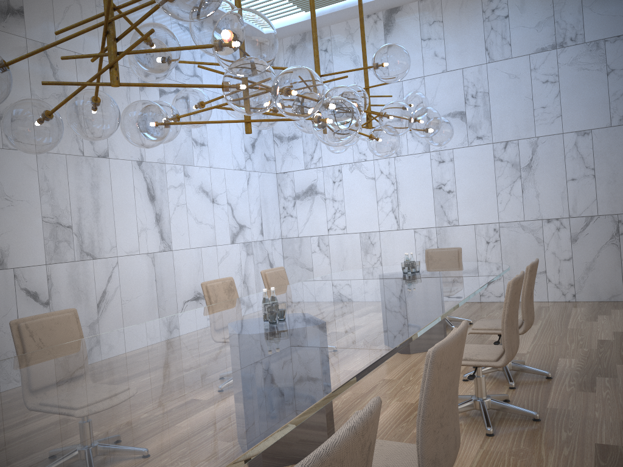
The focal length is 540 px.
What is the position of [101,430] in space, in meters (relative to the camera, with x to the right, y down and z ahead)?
(-0.67, 0.63, 1.72)

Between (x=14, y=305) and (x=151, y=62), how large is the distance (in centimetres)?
379

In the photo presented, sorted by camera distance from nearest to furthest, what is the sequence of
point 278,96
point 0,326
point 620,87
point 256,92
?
1. point 256,92
2. point 278,96
3. point 0,326
4. point 620,87

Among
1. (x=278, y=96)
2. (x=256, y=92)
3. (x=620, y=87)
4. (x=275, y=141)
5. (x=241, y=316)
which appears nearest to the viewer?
(x=256, y=92)

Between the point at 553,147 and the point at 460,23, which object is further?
the point at 460,23

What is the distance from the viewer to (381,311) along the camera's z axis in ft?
11.6

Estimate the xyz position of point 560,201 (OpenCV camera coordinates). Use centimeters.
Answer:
(370, -48, 803)

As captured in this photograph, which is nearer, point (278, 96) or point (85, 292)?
point (278, 96)

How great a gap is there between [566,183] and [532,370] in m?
4.37

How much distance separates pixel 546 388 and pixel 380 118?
252 centimetres

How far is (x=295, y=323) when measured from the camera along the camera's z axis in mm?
3372

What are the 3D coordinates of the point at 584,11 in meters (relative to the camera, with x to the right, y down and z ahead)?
(3.93, -3.20, 7.76)

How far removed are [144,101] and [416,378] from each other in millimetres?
3280

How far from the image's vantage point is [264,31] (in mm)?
2217

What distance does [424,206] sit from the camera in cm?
901

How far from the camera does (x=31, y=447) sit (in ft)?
5.33

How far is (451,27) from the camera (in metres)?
8.65

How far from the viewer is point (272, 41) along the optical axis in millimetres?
2255

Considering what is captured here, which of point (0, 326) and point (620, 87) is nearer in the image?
point (0, 326)

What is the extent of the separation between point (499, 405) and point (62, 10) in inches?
247

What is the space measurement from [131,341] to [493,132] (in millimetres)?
6896

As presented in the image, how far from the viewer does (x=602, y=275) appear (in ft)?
25.7

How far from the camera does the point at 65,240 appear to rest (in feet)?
20.3
